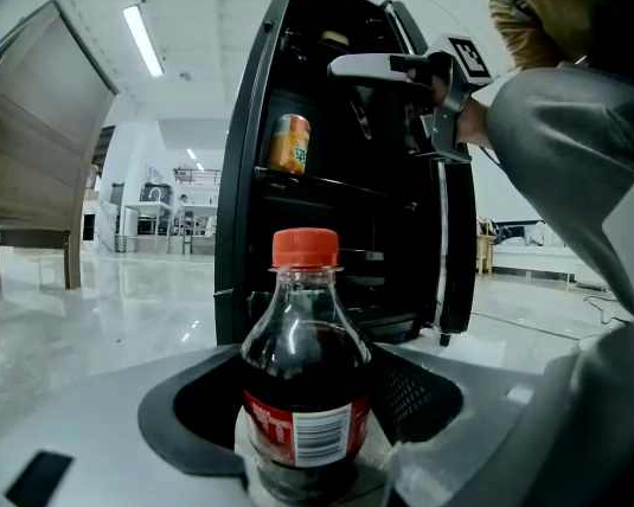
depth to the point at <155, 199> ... 2.602 m
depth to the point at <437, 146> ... 0.156 m
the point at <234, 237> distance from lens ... 0.202 m
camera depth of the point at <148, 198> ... 2.565 m
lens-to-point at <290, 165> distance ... 0.253 m
